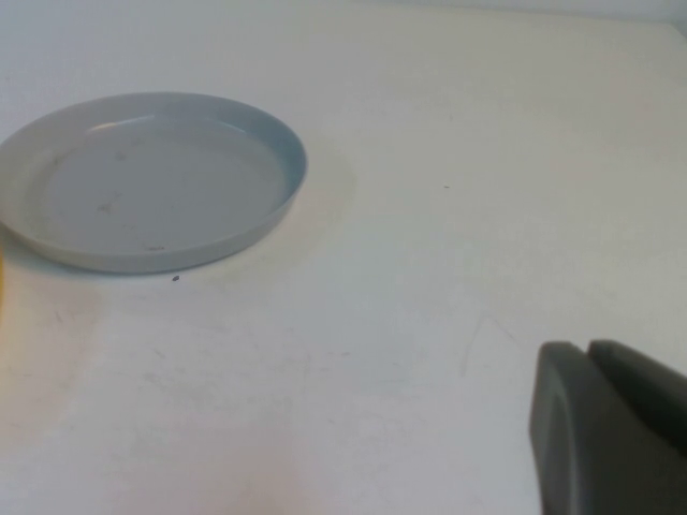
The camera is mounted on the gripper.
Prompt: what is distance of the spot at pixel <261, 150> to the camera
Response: 449 mm.

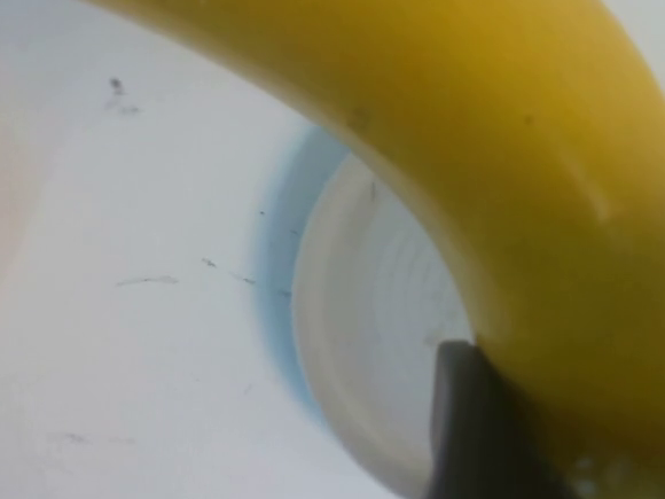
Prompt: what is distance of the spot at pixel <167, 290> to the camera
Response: 298 mm.

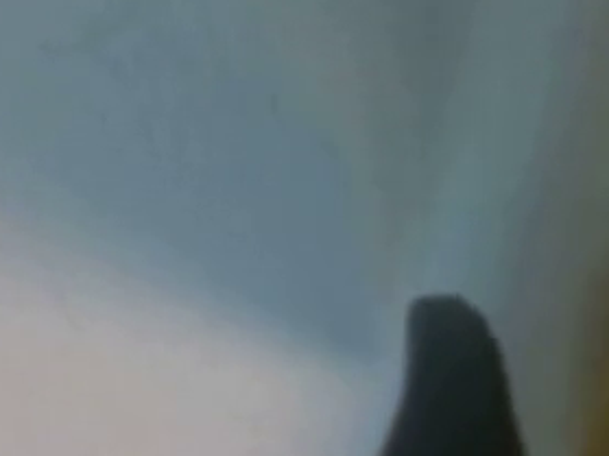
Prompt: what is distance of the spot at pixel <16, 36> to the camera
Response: 137 mm.

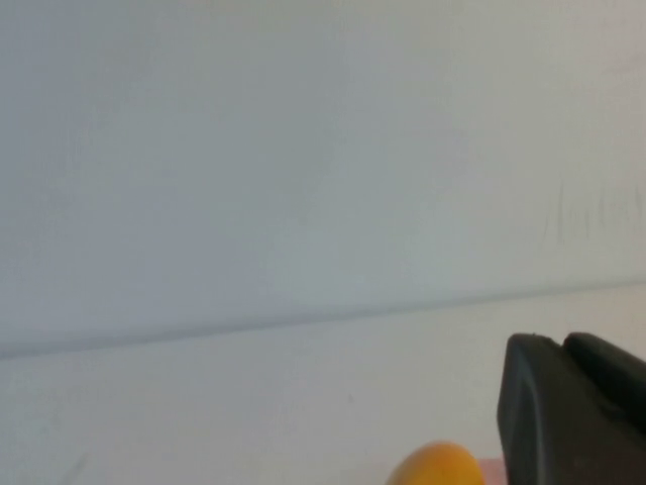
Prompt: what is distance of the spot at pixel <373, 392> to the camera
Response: 570 mm.

